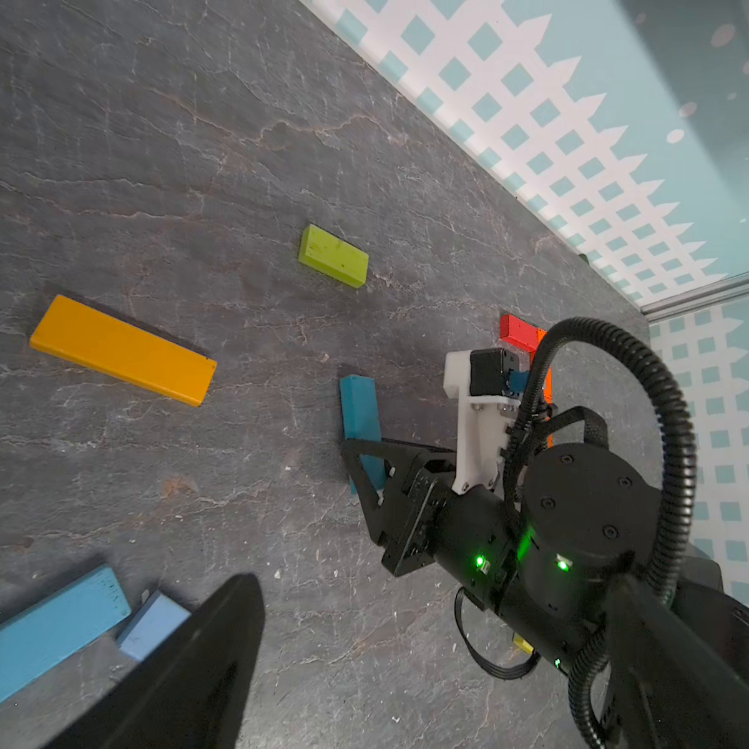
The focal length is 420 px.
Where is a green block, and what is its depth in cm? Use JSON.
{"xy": [336, 258], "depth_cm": 36.8}
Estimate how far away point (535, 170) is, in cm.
63.7
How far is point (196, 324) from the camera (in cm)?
29.6
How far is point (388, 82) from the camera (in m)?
0.486
